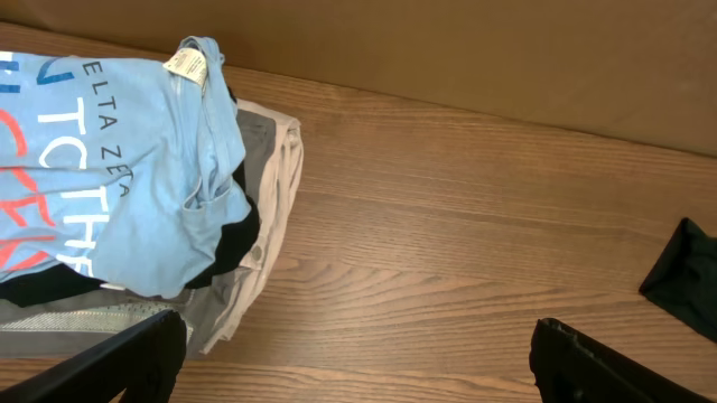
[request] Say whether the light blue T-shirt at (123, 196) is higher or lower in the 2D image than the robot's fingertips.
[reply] higher
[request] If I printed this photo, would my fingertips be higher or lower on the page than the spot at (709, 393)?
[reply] higher
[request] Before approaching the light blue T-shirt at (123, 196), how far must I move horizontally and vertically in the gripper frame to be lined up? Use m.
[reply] 0.197 meters to the left, then 0.056 meters down
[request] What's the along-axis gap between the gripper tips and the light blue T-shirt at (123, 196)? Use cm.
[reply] around 20.2 centimeters
